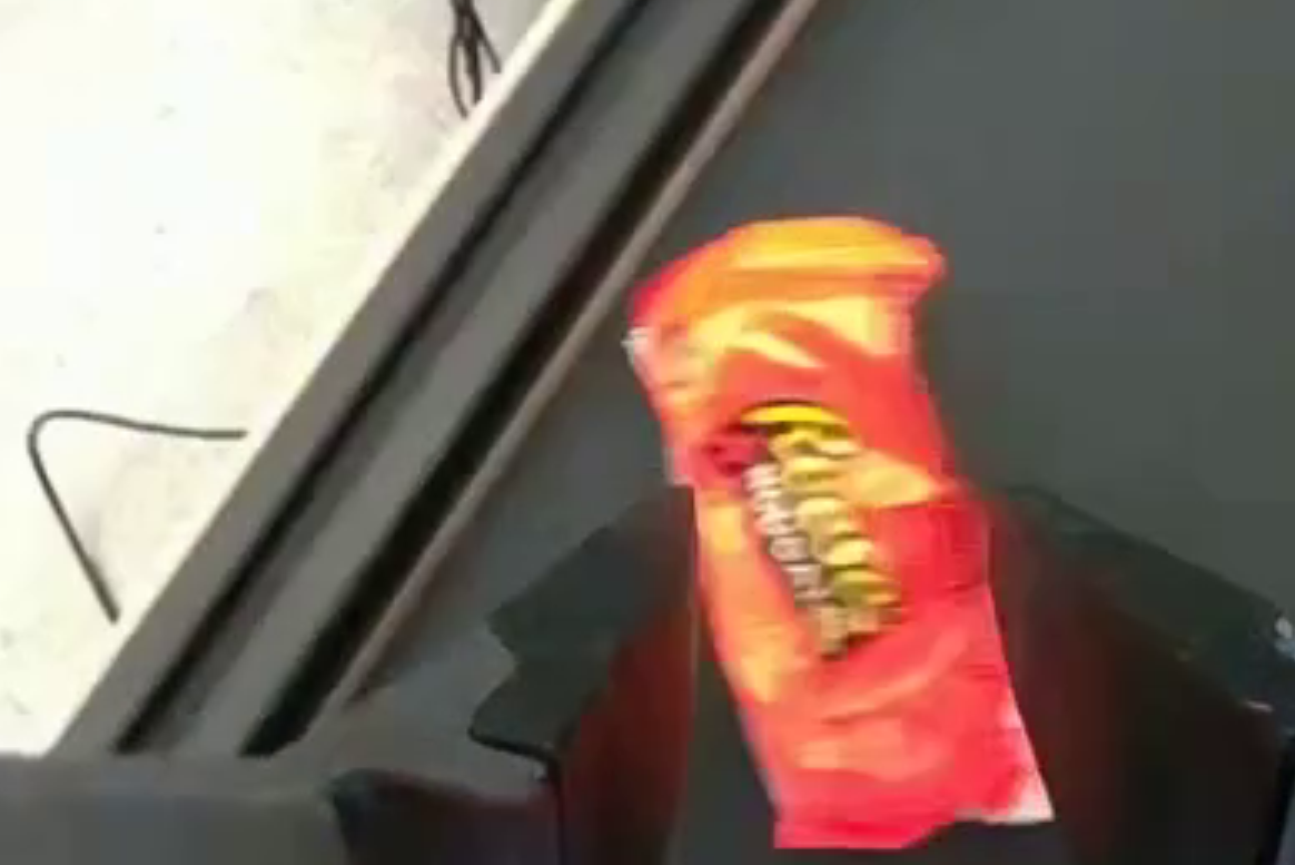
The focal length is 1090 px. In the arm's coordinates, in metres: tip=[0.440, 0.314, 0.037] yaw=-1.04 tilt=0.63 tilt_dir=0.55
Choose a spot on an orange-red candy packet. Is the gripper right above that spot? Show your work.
Orange-red candy packet: pixel (822, 522)
Where the gripper would land: (843, 562)
Gap right in the picture ≈ -0.002 m
Gap up in the picture ≈ 0.005 m
Picture right, in the arm's axes = (cos(yaw), sin(yaw)) = (cos(-1.04), sin(-1.04)) = (0.506, -0.862)
Picture up, in the arm's axes = (-sin(yaw), cos(yaw)) = (0.862, 0.506)
Move = gap right · picture right + gap up · picture up = -0.002 · (0.506, -0.862) + 0.005 · (0.862, 0.506) = (0.003, 0.004) m
New position = tip + move = (0.440, 0.314) + (0.003, 0.004) = (0.443, 0.318) m
Distance to move = √(0.003² + 0.004²) = 0.005 m
Lined up (within 0.02 m)? 0.005 < 0.02, so yes
